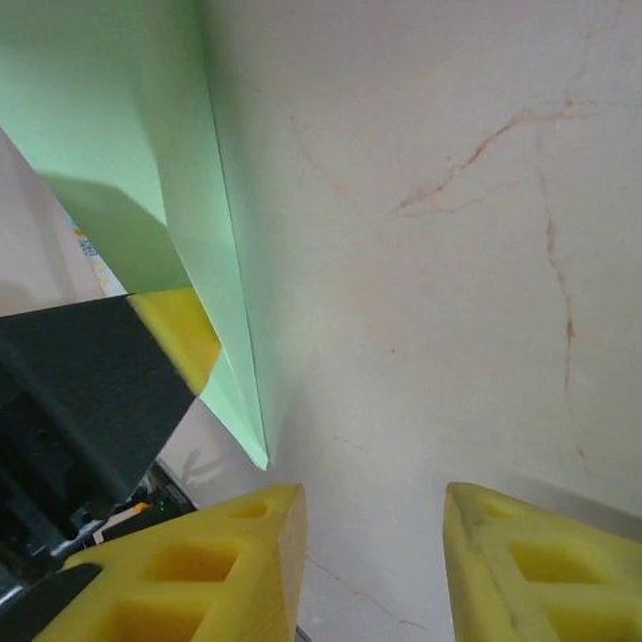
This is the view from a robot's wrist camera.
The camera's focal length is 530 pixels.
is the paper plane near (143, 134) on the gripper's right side No
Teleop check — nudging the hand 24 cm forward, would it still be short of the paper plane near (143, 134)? No
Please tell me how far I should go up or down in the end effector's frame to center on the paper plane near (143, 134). 5.1 cm up
